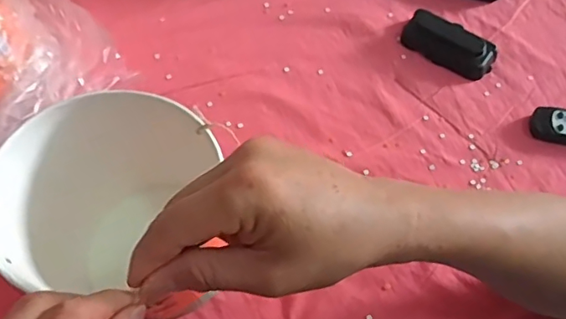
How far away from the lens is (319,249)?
0.257 meters

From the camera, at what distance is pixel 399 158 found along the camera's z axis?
52.2 centimetres

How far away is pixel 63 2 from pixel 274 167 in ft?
1.476

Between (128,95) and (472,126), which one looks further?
(472,126)

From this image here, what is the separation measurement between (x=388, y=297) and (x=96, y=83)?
0.385 m

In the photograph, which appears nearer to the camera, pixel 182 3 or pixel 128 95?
pixel 128 95

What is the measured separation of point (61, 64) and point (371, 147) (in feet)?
1.102

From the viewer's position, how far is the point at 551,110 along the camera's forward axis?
0.514 metres

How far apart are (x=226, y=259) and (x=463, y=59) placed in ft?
1.357

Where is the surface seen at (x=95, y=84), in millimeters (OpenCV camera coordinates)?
(-197, -77, 597)

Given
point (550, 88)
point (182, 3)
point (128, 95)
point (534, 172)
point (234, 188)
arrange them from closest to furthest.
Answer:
point (234, 188) → point (128, 95) → point (534, 172) → point (550, 88) → point (182, 3)

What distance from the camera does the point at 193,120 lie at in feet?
1.328

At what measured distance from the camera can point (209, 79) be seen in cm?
59.1

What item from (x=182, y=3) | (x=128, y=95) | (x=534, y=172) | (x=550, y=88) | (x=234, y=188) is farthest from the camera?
(x=182, y=3)

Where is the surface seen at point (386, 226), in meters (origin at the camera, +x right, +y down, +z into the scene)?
(0.057, 0.037, 0.275)

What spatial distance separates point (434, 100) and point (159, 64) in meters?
0.308

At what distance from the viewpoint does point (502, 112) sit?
0.543 meters

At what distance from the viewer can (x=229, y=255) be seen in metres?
0.263

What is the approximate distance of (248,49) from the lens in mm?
607

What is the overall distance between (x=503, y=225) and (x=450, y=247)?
0.047 m

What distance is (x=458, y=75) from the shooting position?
22.43 inches

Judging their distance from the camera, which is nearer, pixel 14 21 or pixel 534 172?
pixel 534 172

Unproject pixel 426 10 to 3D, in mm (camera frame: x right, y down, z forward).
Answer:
(174, -178, 613)
